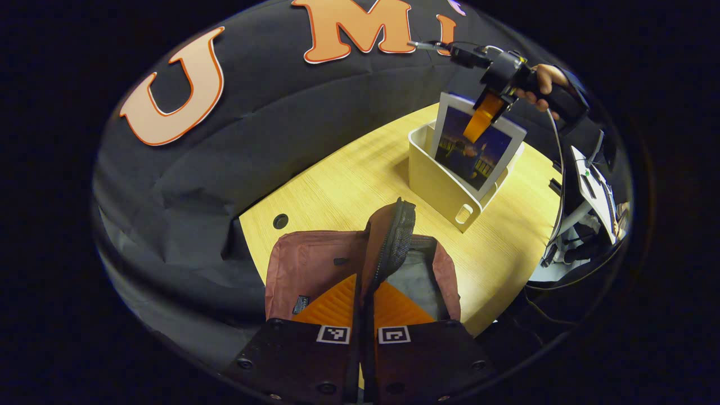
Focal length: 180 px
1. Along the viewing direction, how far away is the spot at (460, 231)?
Close to 42.9 centimetres.
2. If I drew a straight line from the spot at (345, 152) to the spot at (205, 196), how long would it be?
Estimated: 53.6 centimetres.
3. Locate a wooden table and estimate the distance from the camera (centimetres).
(349, 180), 58.4 centimetres
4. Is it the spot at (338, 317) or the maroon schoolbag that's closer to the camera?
That's the spot at (338, 317).
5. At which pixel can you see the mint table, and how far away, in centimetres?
I can't spot any mint table.
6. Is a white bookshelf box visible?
Yes.
